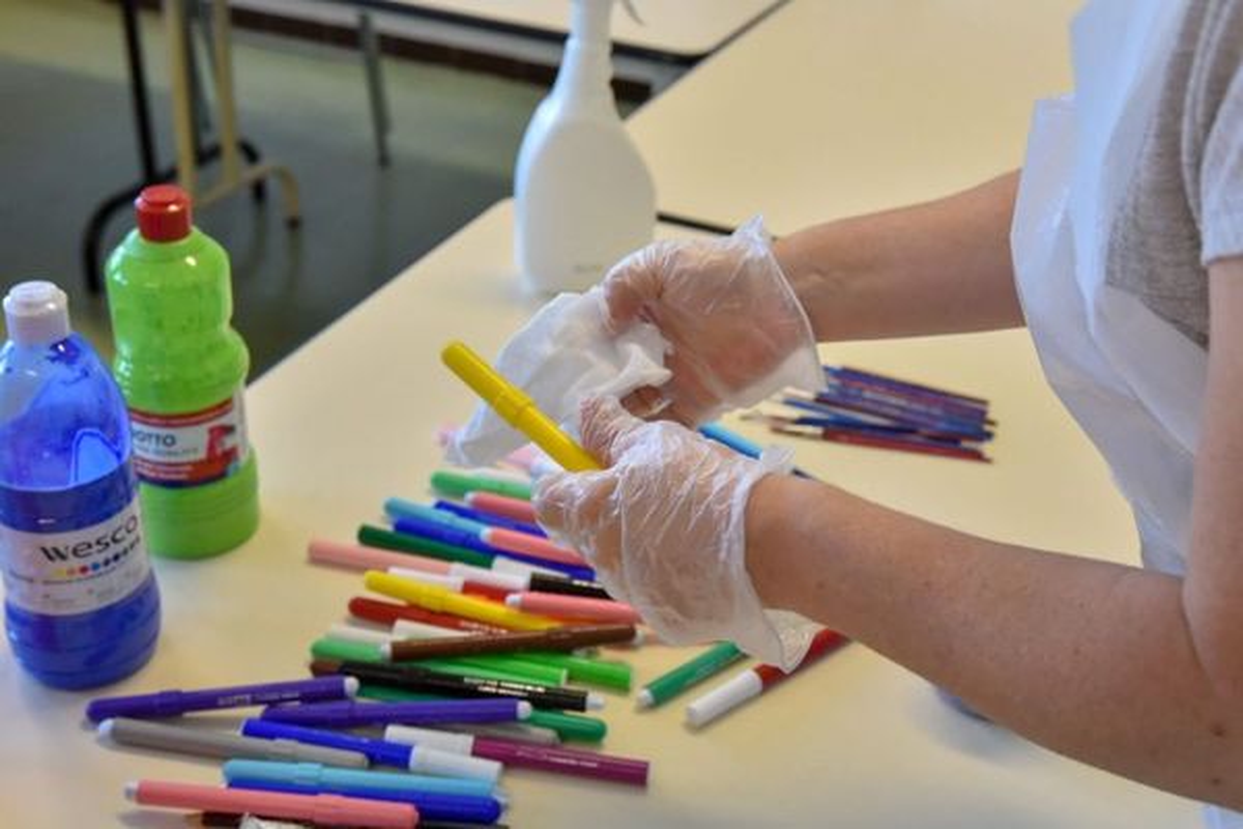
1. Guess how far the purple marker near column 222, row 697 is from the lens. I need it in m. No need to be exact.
1.16 meters
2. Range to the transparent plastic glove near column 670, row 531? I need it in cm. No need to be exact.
107 centimeters
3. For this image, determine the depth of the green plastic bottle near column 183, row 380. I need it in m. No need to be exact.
1.22 meters
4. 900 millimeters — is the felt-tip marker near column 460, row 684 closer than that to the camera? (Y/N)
N
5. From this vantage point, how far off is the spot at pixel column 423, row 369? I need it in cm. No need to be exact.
148 centimeters
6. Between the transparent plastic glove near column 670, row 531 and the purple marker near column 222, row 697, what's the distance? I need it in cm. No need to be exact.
26 centimeters
